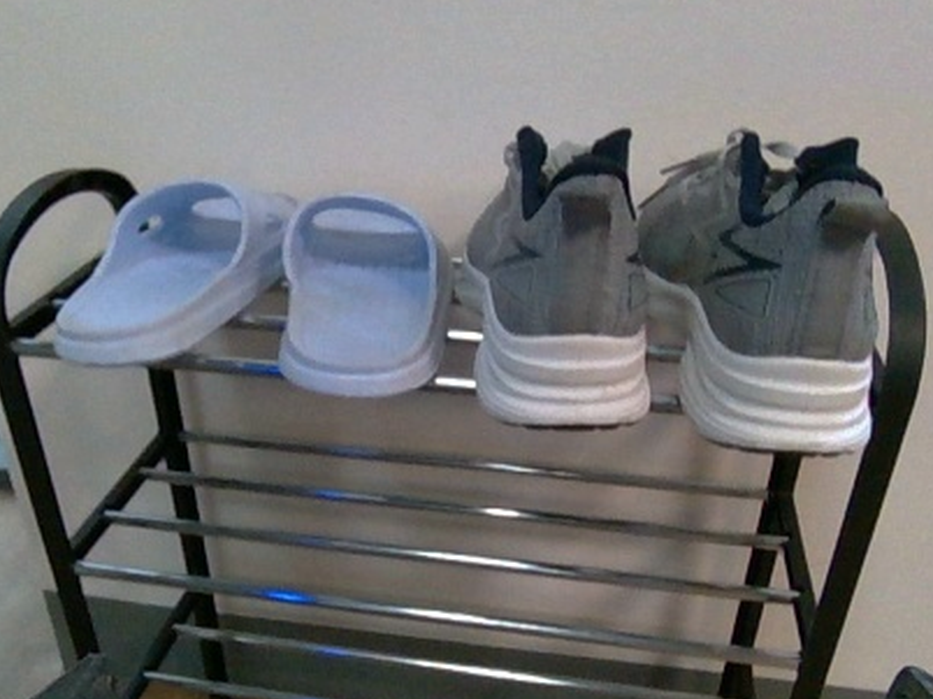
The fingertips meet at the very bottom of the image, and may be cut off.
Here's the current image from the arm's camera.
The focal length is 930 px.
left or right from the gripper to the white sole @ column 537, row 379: right
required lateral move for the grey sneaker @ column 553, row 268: right
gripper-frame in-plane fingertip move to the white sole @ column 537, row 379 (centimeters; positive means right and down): 4.1, 10.3
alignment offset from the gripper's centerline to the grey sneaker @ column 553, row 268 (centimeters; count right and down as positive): 4.6, 5.3
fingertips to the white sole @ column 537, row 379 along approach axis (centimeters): 31.8
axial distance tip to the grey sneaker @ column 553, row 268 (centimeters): 32.4
